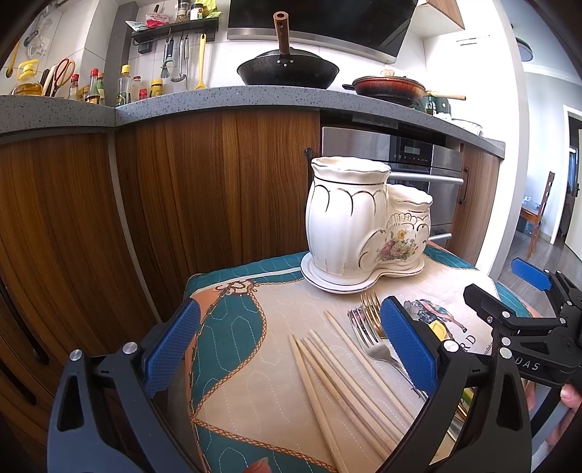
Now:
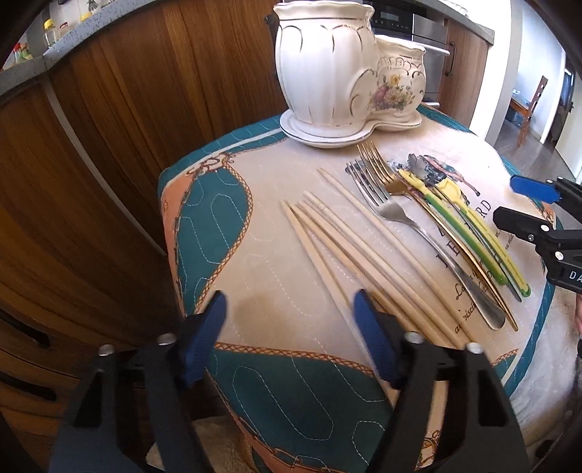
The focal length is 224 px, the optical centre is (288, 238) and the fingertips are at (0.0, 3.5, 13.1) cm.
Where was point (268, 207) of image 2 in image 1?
[278, 338]
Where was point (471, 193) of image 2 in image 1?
[458, 330]
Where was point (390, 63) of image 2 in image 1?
[399, 219]
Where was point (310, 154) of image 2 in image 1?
[321, 296]
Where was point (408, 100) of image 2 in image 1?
[411, 252]
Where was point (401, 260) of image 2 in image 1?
[378, 392]
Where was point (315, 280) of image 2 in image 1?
[304, 400]
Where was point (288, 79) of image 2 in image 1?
[312, 231]
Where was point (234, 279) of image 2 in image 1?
[239, 386]
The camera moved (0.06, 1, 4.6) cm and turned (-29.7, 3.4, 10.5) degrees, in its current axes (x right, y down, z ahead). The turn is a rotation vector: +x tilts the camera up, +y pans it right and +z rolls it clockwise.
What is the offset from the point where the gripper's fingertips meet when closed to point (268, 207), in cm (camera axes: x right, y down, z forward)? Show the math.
Match in image 1: (278, 338)
Lens distortion: too large to triangulate
Depth by eye: about 17.8 cm
Right of the camera = (x - centre x) * depth / focal length = (268 - 288) * 17.8 / 224 = -1.6 cm
Down from the camera = (y - centre y) * depth / focal length = (207 - 238) * 17.8 / 224 = -2.5 cm
Offset = (right, down, depth) - fingertips = (-1.6, -2.5, 17.8) - (0.0, 3.5, 13.1) = (-1.6, -6.0, 4.7) cm
If I closed now, would that point be between the fingertips? no
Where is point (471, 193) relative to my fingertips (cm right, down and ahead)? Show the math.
Match in image 1: (458, 330)
Lens distortion: too large to triangulate
Depth by eye: about 17.0 cm
Right of the camera: about 18.9 cm
Down from the camera: about -4.7 cm
Offset = (right, down, depth) - fingertips = (18.9, -4.7, 17.0) - (0.0, 3.5, 13.1) = (18.9, -8.2, 3.9) cm
If I closed now, would that point be between the fingertips? no
